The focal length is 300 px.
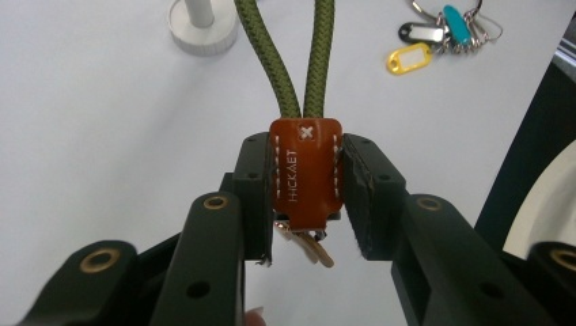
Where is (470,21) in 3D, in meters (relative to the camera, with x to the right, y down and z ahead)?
(0.182, -0.142, 0.291)

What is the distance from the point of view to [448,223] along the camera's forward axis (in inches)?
2.68

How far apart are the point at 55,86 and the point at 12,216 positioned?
0.106m

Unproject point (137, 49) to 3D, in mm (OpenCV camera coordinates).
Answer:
(-130, -99, 254)

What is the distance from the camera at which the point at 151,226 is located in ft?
0.726

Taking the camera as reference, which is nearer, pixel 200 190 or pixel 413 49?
pixel 200 190

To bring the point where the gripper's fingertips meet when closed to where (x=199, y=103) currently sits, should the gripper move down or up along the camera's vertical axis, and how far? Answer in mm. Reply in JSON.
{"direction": "up", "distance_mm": 45}

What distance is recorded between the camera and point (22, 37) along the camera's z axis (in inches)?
9.68

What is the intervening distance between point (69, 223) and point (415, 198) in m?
0.241

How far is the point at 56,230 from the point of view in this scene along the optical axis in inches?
8.41

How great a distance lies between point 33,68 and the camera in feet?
0.789

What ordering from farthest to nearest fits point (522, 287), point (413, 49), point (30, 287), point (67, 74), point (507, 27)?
point (507, 27)
point (413, 49)
point (67, 74)
point (30, 287)
point (522, 287)

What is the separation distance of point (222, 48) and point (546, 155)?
1.333 ft

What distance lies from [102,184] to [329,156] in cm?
20.1

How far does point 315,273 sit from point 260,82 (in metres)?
0.166

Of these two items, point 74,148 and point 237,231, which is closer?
point 237,231

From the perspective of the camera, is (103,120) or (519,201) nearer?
(103,120)

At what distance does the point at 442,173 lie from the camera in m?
0.257

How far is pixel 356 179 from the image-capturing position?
3.43 inches

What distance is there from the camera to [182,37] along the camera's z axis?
9.74 inches

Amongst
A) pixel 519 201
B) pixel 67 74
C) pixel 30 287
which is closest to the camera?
pixel 30 287

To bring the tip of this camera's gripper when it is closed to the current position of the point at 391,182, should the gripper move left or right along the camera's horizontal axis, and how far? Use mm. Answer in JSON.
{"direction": "right", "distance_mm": 22}

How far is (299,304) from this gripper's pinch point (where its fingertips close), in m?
0.157

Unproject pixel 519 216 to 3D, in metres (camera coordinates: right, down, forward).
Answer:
(0.259, 0.060, 0.327)

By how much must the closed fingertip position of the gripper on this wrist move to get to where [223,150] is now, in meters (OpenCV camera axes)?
(-0.057, -0.006, 0.133)

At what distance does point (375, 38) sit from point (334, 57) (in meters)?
0.047

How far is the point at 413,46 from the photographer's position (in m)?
0.275
